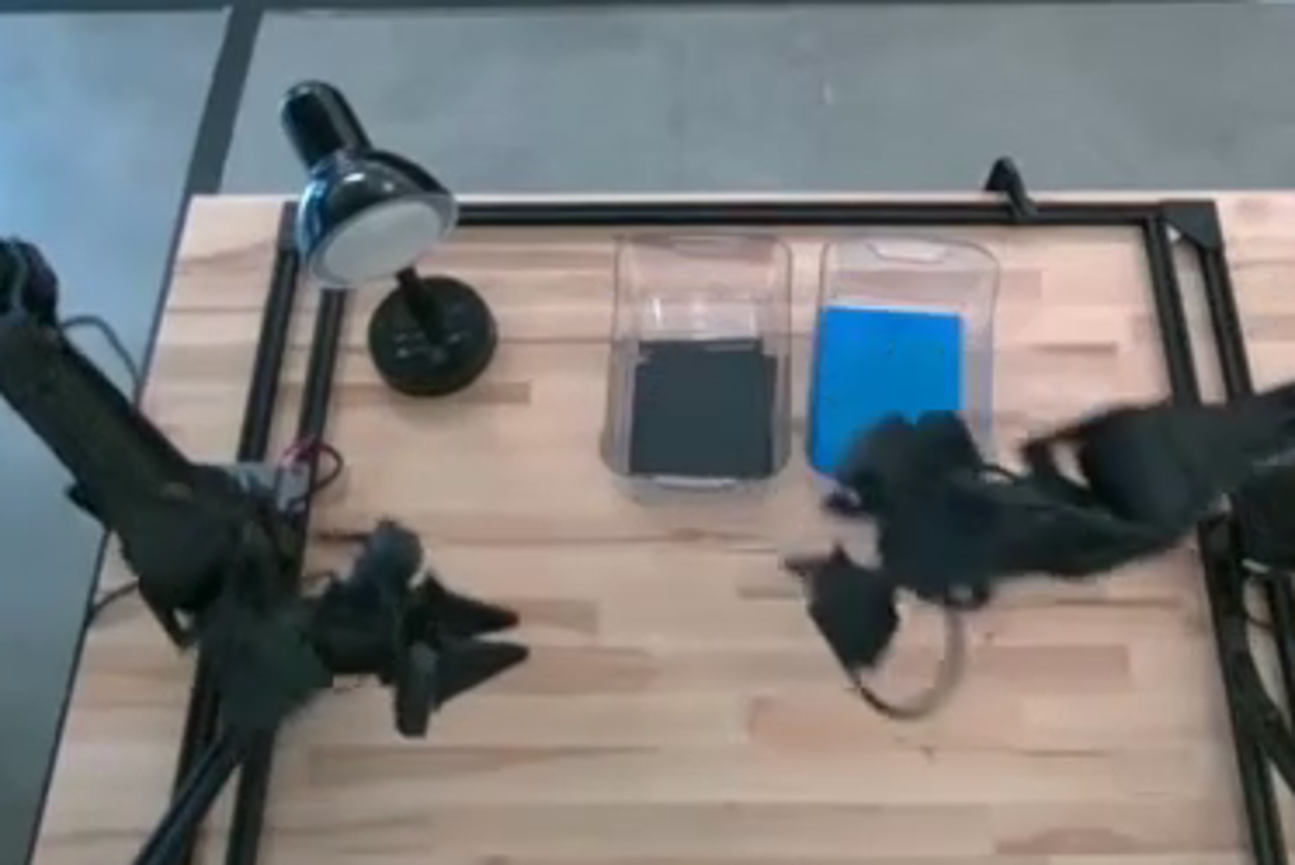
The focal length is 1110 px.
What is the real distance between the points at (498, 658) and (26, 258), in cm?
42.8
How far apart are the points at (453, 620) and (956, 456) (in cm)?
40.2
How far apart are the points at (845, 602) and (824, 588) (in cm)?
1.6
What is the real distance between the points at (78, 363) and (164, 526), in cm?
16.7
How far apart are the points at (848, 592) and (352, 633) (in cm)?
35.4
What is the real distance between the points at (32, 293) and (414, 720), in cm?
38.5
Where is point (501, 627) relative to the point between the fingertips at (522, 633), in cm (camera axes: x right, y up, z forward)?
-1.9, 0.2, 1.6
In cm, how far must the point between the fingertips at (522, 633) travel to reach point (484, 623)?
3.4
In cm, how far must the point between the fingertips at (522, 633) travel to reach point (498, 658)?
4.0
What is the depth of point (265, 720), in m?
0.68
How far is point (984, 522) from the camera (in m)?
0.57
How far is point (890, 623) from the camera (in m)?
0.69
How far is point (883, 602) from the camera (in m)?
0.69
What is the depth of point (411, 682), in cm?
72.2
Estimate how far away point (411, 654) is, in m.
0.73
